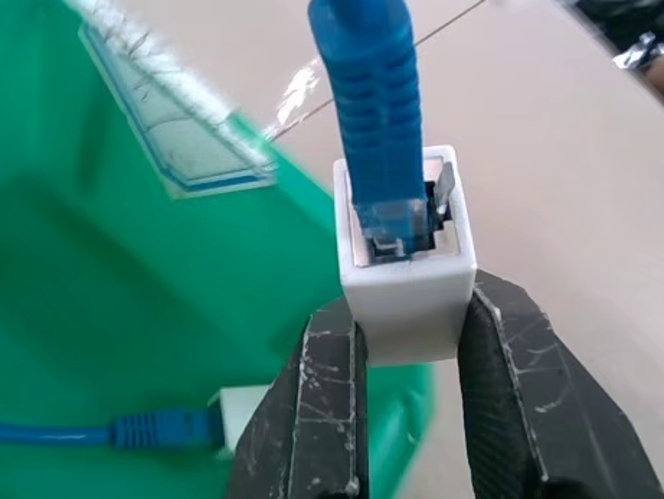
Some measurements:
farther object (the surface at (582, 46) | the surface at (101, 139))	surface at (582, 46)
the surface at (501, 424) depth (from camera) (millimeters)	63
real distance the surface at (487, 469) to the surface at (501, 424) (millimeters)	9
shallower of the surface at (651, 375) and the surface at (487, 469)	surface at (487, 469)
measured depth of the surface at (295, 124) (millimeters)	282
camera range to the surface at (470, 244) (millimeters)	80
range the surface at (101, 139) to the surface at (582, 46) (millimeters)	457
